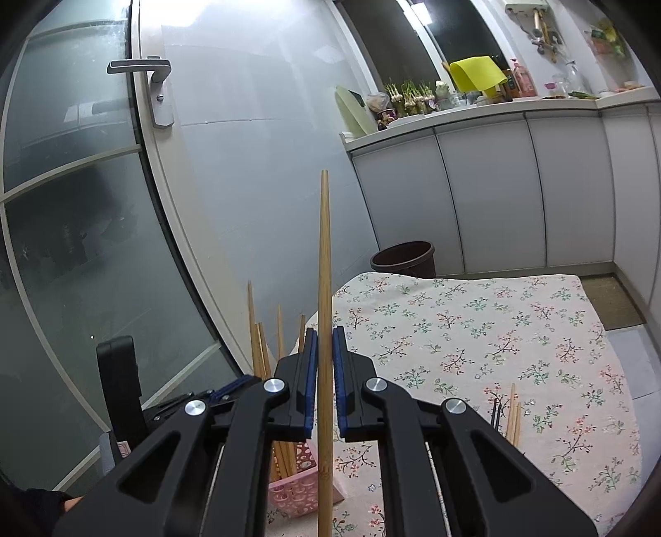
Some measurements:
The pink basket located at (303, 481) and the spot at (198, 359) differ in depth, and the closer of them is the pink basket located at (303, 481).
